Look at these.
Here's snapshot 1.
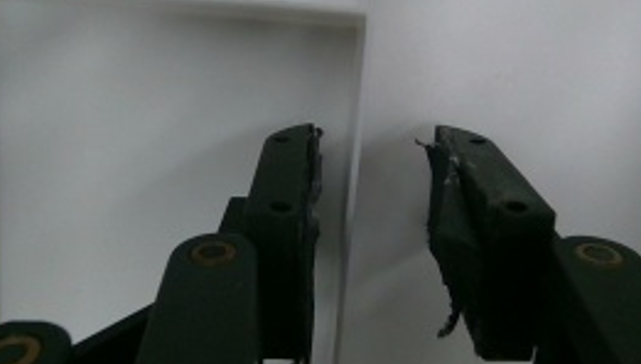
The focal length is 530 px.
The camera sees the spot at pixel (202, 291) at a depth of 6.5 centimetres.
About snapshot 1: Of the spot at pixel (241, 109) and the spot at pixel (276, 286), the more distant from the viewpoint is the spot at pixel (241, 109).
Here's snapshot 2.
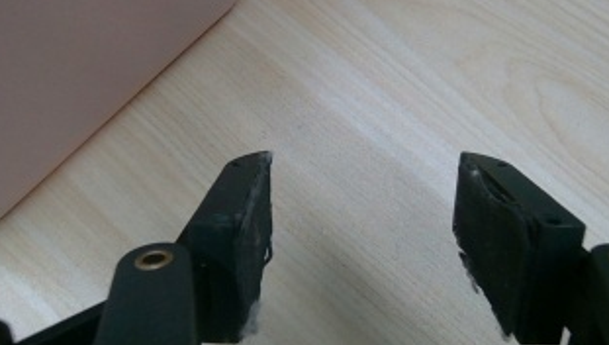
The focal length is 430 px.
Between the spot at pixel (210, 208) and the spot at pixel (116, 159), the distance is 8.5 centimetres.
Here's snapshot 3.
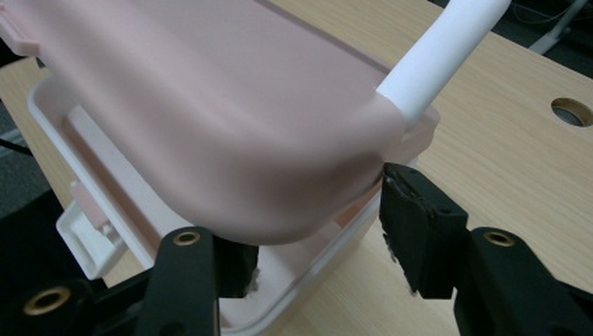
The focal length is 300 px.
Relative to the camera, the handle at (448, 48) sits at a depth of 10.1 centimetres.
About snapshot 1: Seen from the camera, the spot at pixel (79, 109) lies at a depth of 12.7 centimetres.
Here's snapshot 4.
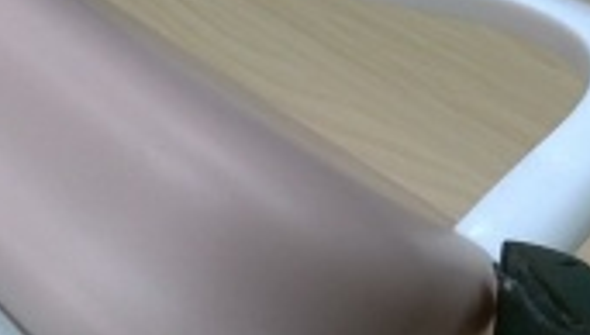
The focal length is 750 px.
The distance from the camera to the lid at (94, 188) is 8.2 centimetres.
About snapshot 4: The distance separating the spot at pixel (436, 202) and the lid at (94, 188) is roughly 33.9 centimetres.
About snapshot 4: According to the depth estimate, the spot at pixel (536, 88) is 46.1 centimetres from the camera.
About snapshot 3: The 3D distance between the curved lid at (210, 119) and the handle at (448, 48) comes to 8.2 centimetres.
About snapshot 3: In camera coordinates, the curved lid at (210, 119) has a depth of 7.4 centimetres.
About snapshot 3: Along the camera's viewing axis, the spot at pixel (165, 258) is 6.4 centimetres out.
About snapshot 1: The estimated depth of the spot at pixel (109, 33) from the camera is 12.2 centimetres.
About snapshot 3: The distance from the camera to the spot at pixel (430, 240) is 7.3 centimetres.
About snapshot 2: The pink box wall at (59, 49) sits 11.8 centimetres from the camera.
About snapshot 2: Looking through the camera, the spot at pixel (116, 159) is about 14.9 centimetres away.
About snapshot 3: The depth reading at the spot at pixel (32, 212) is 36.6 centimetres.
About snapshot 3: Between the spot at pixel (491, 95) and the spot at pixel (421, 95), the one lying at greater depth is the spot at pixel (491, 95).
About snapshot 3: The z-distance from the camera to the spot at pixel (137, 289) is 6.7 centimetres.
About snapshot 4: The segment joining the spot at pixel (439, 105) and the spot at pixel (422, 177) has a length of 5.8 centimetres.
